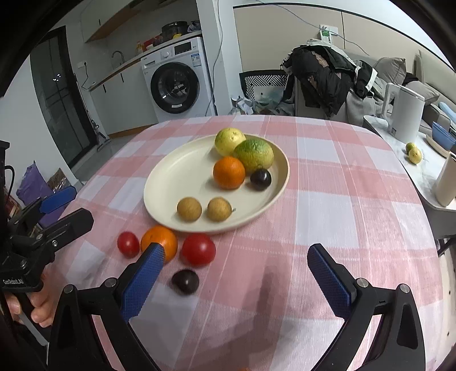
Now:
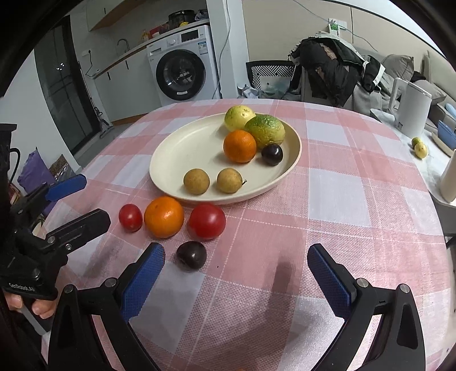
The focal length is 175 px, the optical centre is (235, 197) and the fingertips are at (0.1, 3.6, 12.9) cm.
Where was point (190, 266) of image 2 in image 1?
[184, 292]
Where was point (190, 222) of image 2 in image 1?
[183, 251]
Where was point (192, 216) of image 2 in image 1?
[184, 245]
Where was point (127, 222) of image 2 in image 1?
[126, 249]
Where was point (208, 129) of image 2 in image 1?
[199, 152]
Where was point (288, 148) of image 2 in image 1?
[277, 170]
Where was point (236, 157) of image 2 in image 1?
[225, 185]
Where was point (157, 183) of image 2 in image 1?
[151, 211]
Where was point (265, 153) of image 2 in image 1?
[254, 179]
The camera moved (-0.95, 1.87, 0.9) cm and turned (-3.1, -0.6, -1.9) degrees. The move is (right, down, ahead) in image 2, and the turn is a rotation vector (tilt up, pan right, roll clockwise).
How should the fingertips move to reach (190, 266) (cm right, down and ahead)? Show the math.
In image 1: (184, 292)
Lens distortion: too large to triangulate
Depth ≈ 12.6 cm
Right of the camera ≈ -3.5 cm
Down from the camera ≈ 5.4 cm
From the fingertips = (right, down, depth) − fingertips = (-3.5, 5.4, 12.6) − (0.1, 3.6, 12.9) = (-3.6, 1.8, -0.3) cm
Is that point where the fingertips would close? maybe
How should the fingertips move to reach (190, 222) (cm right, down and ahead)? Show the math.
In image 1: (183, 251)
Lens distortion: too large to triangulate
Depth ≈ 14.5 cm
Right of the camera = (x − centre x) × depth / focal length = (190 − 235) × 14.5 / 175 = -3.7 cm
Down from the camera = (y − centre y) × depth / focal length = (222 − 197) × 14.5 / 175 = 2.1 cm
From the fingertips = (right, down, depth) − fingertips = (-3.7, 2.1, 14.5) − (0.1, 3.6, 12.9) = (-3.8, -1.5, 1.6) cm
Is that point where the fingertips would close? no
